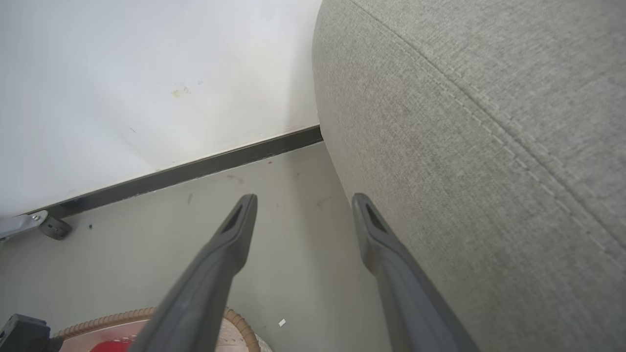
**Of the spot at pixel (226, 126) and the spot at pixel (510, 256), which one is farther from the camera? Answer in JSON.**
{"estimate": "spot at pixel (226, 126)"}

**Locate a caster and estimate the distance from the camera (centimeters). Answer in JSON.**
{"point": [48, 228], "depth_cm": 53.2}

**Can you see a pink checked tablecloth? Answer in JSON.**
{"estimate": false}

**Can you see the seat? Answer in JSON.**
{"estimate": true}

